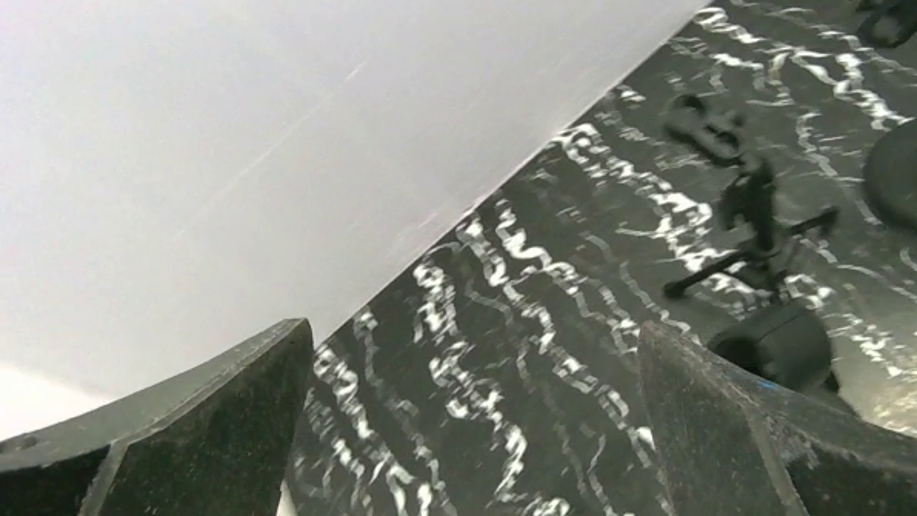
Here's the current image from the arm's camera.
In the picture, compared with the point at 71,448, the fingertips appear higher.
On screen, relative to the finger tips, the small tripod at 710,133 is higher.
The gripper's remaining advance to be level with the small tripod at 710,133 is 22.5 centimetres.
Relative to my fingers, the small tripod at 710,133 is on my right.
